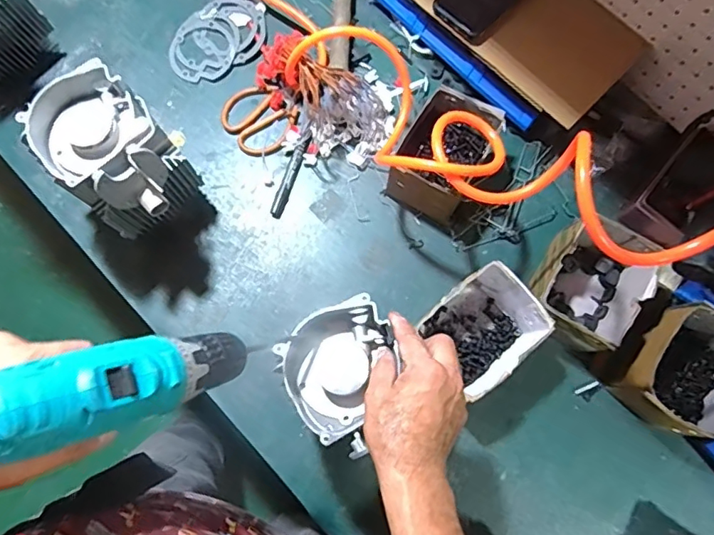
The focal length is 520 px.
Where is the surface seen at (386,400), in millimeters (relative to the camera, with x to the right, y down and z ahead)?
(25, 110, 431)

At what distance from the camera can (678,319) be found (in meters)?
0.626

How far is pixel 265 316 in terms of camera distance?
70.0 cm

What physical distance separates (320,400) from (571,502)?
1.254 ft

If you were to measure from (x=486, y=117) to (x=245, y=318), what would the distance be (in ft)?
1.358

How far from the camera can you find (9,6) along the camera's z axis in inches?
25.98

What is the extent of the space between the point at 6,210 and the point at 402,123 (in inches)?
50.44

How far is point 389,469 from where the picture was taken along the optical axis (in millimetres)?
402

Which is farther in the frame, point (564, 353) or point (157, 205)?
point (564, 353)

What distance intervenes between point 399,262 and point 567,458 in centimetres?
33.7

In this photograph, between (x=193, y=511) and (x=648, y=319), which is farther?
(x=648, y=319)

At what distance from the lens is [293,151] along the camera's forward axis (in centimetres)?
74.3

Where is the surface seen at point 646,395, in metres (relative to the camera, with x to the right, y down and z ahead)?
(0.336, 0.148, 0.604)

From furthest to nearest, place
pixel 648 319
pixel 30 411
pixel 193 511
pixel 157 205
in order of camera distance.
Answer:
1. pixel 648 319
2. pixel 157 205
3. pixel 193 511
4. pixel 30 411

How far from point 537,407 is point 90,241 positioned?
25.54 inches

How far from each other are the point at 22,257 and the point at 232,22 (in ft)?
3.434

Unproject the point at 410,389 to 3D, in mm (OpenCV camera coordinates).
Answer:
(43, 99, 423)

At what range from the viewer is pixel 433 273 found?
28.26 inches

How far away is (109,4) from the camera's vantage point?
0.808 meters

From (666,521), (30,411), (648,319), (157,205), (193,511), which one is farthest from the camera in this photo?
(648,319)

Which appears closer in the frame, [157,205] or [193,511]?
[193,511]

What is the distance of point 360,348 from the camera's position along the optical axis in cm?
51.7

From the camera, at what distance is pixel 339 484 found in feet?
2.197
